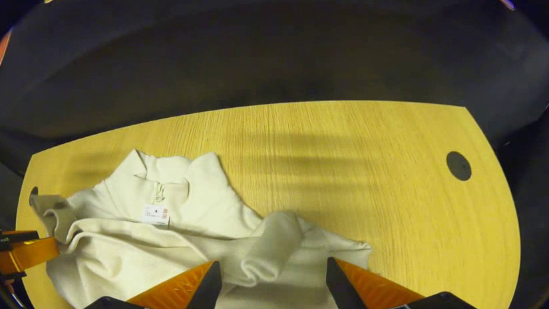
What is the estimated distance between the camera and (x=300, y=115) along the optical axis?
13.04 inches

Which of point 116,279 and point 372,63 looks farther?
point 372,63

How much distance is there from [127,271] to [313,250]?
229 mm

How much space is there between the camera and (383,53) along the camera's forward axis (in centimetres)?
23.8

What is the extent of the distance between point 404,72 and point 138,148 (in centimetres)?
45.4

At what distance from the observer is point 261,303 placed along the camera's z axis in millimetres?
158

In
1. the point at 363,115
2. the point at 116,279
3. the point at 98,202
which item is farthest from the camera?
the point at 363,115

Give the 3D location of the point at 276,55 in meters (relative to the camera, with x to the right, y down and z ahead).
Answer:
(0.003, -0.146, 0.250)

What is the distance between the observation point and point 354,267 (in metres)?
0.121

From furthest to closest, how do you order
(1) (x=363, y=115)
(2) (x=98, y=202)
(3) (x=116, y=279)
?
(1) (x=363, y=115) > (2) (x=98, y=202) > (3) (x=116, y=279)

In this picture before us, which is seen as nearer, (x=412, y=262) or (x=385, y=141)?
(x=412, y=262)

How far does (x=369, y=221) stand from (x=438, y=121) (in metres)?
0.285

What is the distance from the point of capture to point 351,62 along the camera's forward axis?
260 millimetres

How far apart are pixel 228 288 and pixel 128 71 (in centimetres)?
33.9

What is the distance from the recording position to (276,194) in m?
0.253

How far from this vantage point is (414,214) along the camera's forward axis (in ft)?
0.733

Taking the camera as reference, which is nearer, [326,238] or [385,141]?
[326,238]

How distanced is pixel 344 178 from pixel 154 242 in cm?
25.4

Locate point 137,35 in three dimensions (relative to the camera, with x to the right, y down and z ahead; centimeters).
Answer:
(-16.9, -17.6, 18.5)

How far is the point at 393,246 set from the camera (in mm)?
202

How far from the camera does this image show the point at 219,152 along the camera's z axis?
296mm

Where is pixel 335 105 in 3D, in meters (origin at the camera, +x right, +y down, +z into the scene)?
(0.103, -0.096, 0.343)

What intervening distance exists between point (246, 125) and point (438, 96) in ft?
1.225
